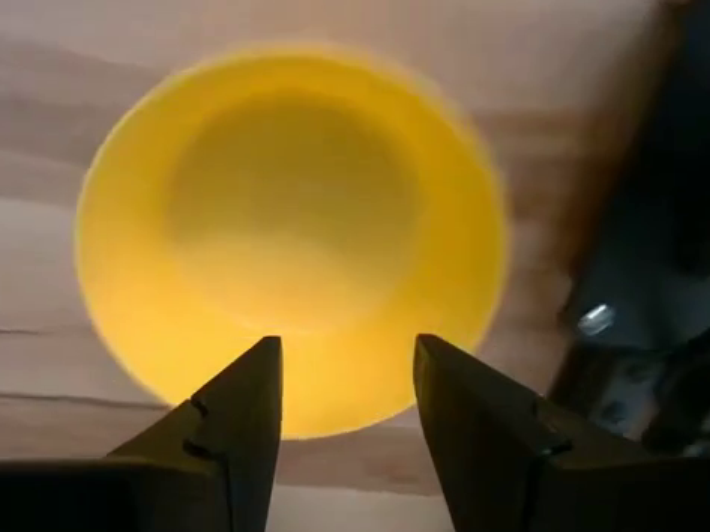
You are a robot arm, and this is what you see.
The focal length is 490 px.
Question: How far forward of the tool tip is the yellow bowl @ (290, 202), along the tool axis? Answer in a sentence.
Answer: The gripper's remaining advance to be level with the yellow bowl @ (290, 202) is 75 millimeters.

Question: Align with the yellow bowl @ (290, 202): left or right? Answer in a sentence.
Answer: With respect to the fingers, the yellow bowl @ (290, 202) is located on the left.

